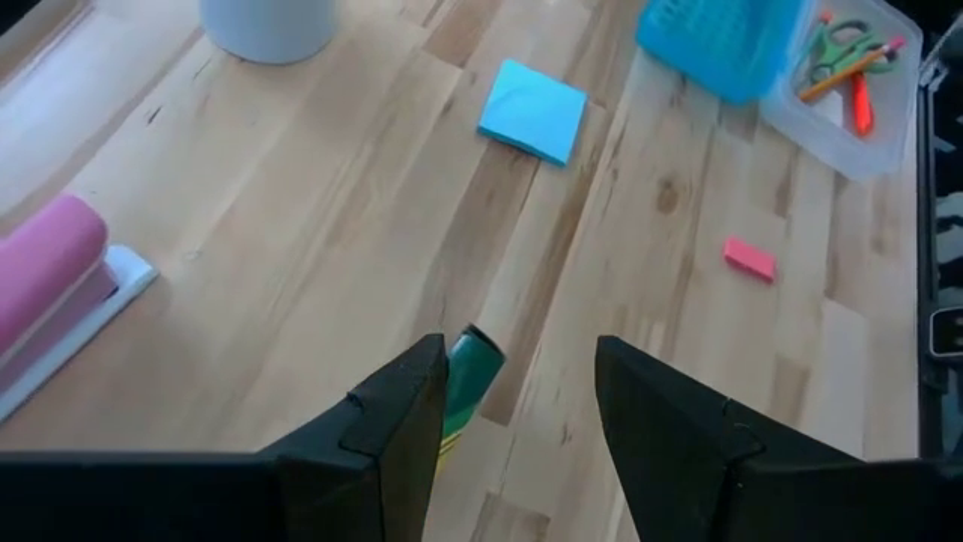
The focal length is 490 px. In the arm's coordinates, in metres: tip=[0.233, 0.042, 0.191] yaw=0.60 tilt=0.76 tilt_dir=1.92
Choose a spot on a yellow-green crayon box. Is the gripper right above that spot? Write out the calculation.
Yellow-green crayon box: pixel (462, 375)
Where the gripper would land: (425, 431)
Offset right in the picture ≈ 0.010 m
Offset up in the picture ≈ 0.021 m
Picture right, in the arm's axes = (cos(yaw), sin(yaw)) = (cos(0.60), sin(0.60)) = (0.825, 0.565)
Picture up, in the arm's axes = (-sin(yaw), cos(yaw)) = (-0.565, 0.825)
Move = offset right × picture right + offset up × picture up = 0.010 × (0.825, 0.565) + 0.021 × (-0.565, 0.825) = (-0.004, 0.023) m
New position = tip + move = (0.233, 0.042) + (-0.004, 0.023) = (0.229, 0.065) m
Length of the move = √((-0.004)² + 0.023²) = 0.023 m
Lined up (within 0.02 m)? 0.023 ≥ 0.02, so no
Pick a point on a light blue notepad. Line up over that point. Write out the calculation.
Light blue notepad: pixel (533, 110)
Where the gripper would land: (425, 431)
Offset right in the picture ≈ 0.075 m
Offset up in the picture ≈ 0.250 m
Picture right, in the arm's axes = (cos(yaw), sin(yaw)) = (cos(0.60), sin(0.60)) = (0.825, 0.565)
Picture up, in the arm's axes = (-sin(yaw), cos(yaw)) = (-0.565, 0.825)
Move = offset right × picture right + offset up × picture up = 0.075 × (0.825, 0.565) + 0.250 × (-0.565, 0.825) = (-0.079, 0.249) m
New position = tip + move = (0.233, 0.042) + (-0.079, 0.249) = (0.154, 0.291) m
Length of the move = √((-0.079)² + 0.249²) = 0.261 m
Already lined up (within 0.02 m)? 0.261 ≥ 0.02, so no
